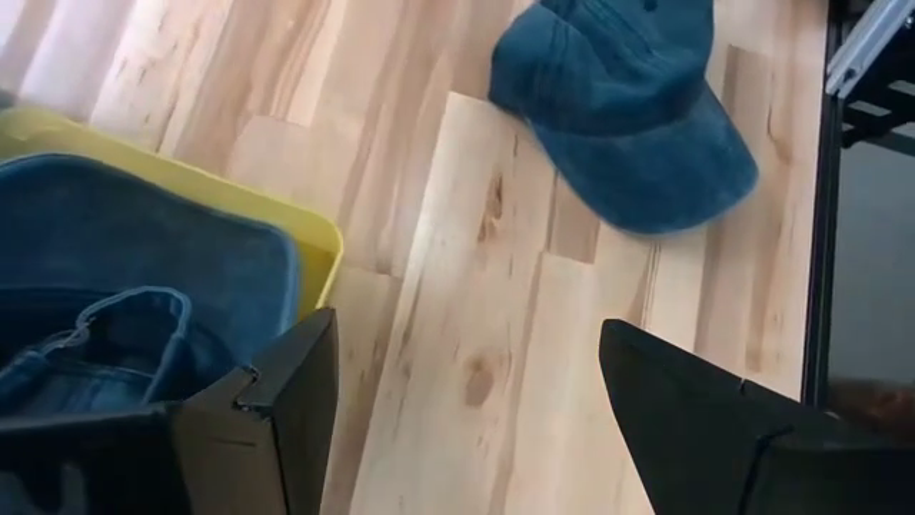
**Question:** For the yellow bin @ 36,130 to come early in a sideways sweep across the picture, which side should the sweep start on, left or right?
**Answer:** Left

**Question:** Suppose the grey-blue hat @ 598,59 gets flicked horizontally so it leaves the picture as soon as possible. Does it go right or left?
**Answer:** Right

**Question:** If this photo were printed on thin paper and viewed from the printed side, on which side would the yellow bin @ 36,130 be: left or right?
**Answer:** Left

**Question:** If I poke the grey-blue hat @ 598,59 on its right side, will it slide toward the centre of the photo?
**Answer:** Yes

